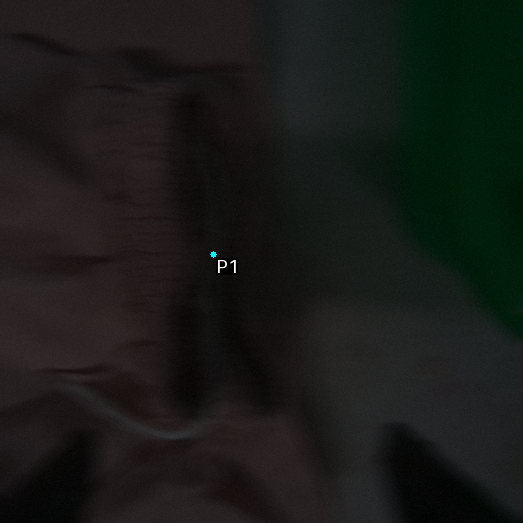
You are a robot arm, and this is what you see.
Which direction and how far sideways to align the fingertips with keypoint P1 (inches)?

left by 0.3 in

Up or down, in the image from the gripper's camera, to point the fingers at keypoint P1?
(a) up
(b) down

a

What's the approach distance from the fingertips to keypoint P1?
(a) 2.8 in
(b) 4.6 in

a

